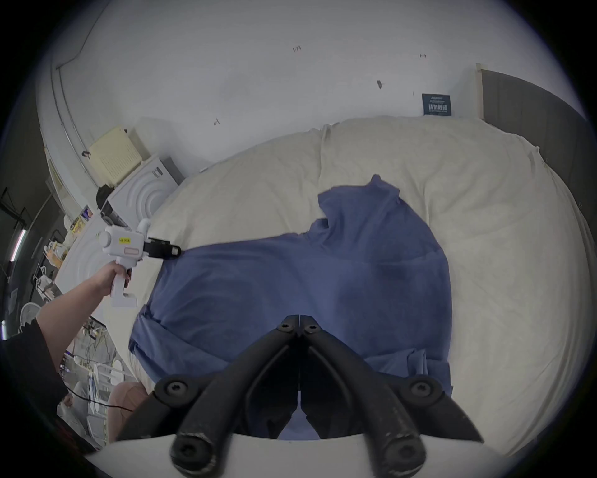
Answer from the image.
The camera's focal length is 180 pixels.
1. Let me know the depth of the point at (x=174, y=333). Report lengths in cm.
The point at (x=174, y=333) sits about 24.2 cm away.
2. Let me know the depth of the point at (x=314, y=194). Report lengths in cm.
The point at (x=314, y=194) sits about 38.0 cm away.
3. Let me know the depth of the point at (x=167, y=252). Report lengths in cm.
The point at (x=167, y=252) sits about 38.3 cm away.
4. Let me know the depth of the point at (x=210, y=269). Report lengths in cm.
The point at (x=210, y=269) sits about 33.4 cm away.
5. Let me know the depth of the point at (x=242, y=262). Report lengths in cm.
The point at (x=242, y=262) sits about 31.9 cm away.
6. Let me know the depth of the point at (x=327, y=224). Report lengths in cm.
The point at (x=327, y=224) sits about 30.5 cm away.
